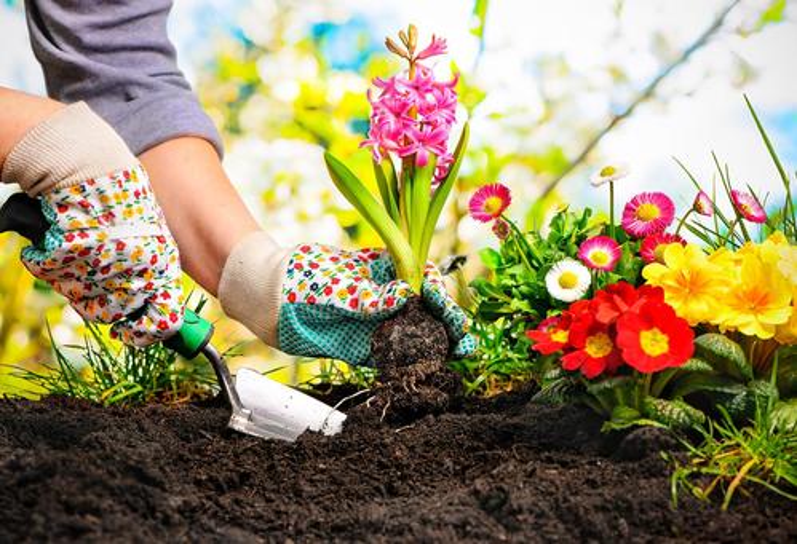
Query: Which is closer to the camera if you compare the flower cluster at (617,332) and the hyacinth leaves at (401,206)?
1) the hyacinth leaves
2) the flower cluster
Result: 2
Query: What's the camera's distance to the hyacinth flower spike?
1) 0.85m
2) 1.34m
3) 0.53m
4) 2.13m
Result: 2
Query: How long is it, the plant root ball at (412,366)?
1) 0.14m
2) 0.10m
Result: 2
